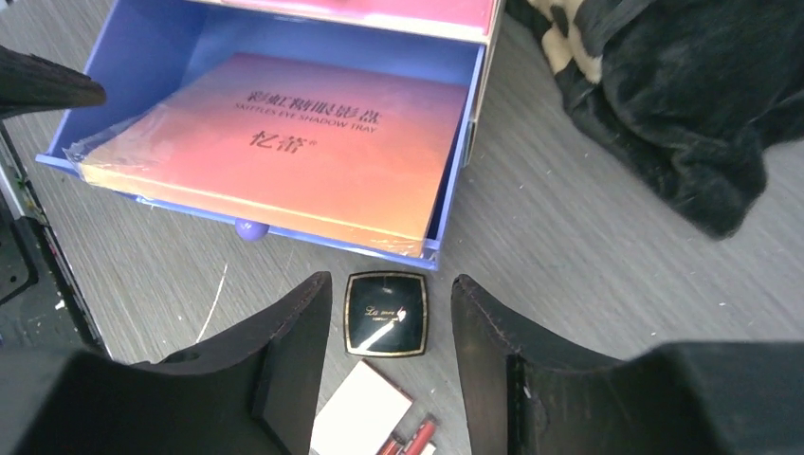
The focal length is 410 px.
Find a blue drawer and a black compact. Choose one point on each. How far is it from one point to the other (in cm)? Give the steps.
Blue drawer: at (166, 40), depth ~ 28.6 cm
Black compact: at (386, 294), depth ~ 32.1 cm
Difference in the image plane ~ 24.0 cm
Depth difference = 32.1 - 28.6 = 3.5 cm
Straight-line distance = sqrt(difference in the image plane**2 + depth difference**2) = sqrt(24.0**2 + 3.5**2) = 24.3 cm
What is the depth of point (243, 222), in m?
0.23
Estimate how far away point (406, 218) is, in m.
0.18
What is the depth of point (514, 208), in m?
0.35
